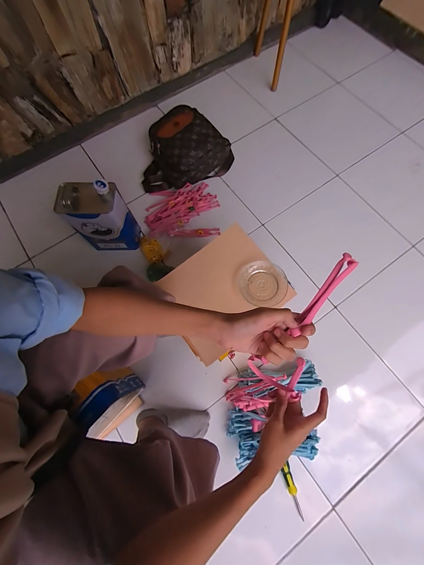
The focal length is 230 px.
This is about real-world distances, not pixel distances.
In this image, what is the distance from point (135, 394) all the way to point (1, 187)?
97.2cm

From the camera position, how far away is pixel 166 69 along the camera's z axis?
96.1 centimetres

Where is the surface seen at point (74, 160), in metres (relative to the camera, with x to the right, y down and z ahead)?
(-0.572, -0.505, 0.954)

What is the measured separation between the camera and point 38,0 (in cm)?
64.0

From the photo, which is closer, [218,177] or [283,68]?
[218,177]

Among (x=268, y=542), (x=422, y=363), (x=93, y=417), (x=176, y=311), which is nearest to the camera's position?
(x=176, y=311)

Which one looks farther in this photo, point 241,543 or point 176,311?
point 241,543

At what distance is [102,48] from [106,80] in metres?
0.103

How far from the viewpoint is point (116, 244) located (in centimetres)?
79.8

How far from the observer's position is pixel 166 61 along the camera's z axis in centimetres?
94.1

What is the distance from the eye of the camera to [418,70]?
3.504 feet

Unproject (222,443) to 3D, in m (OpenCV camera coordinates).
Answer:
(0.031, 0.457, 0.653)

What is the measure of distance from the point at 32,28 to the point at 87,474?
3.702 ft

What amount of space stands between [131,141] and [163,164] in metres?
0.206

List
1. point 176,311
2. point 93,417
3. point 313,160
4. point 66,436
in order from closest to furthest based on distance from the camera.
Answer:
1. point 176,311
2. point 66,436
3. point 93,417
4. point 313,160

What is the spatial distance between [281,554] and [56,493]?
0.626m

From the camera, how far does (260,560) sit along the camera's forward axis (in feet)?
1.965

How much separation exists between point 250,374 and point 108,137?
1099 mm

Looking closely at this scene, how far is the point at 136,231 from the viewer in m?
0.835

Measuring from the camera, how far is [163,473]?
14.24 inches

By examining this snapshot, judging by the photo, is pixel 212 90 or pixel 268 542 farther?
pixel 212 90

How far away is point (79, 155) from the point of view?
0.954 metres

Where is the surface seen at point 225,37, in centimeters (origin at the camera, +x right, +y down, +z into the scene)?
(5.6, -105.7, 99.1)
